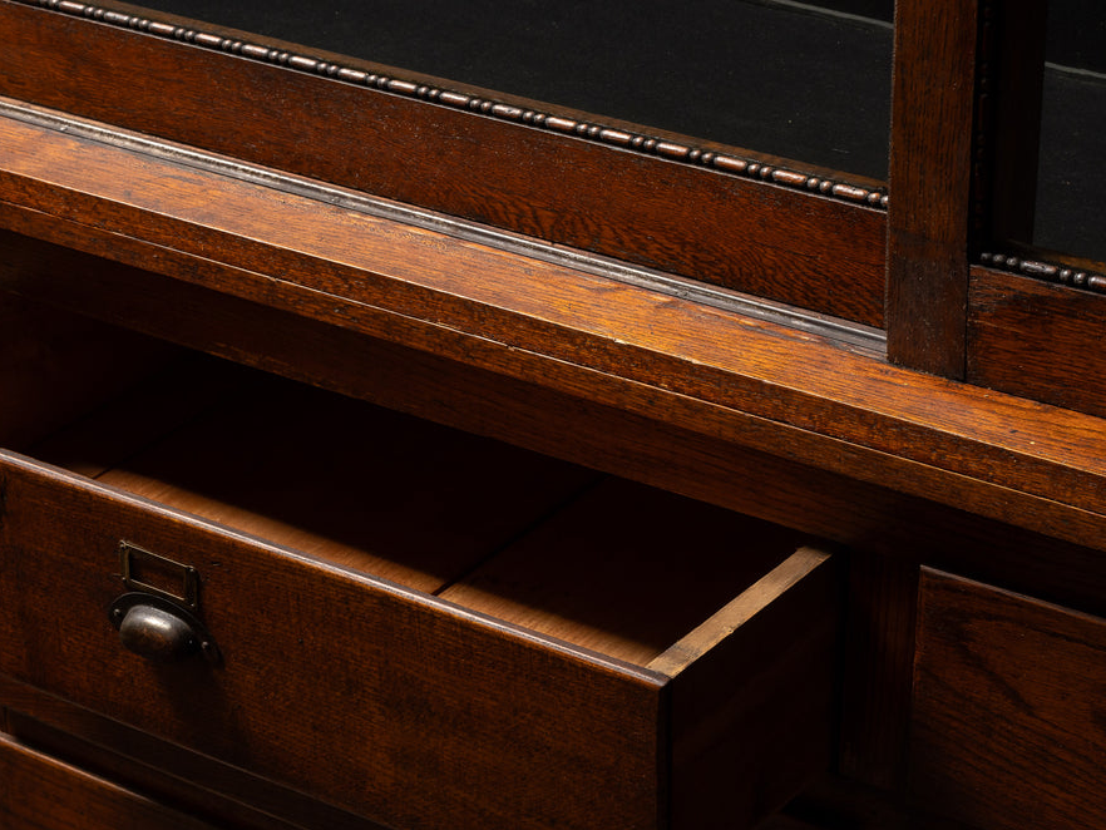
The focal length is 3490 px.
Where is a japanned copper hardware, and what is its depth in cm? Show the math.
Position in the image: (161, 608)
Edges: (126, 542), (187, 657)
Size in pixels = √((187 - 126)² + (657 - 542)²) = 130 px
Actual size ≈ 7.5 cm
Depth = focal length · actual size / size in pixels = 3490 · 7.5 / 130 = 201.3 cm
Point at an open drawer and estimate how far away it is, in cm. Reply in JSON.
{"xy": [312, 589], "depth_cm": 191.7}
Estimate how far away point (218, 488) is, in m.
2.213
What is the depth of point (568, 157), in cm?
196.4
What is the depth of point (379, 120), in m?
2.038
